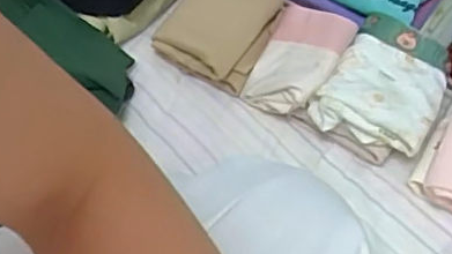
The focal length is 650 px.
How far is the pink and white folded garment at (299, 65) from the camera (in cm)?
57.0
